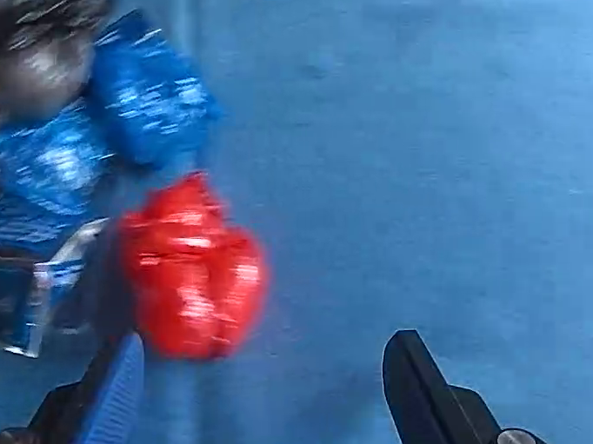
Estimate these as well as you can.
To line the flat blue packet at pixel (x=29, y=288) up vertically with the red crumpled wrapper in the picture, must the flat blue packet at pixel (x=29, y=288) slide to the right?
yes
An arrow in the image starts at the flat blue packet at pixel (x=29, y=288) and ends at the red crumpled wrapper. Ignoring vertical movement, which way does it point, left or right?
right
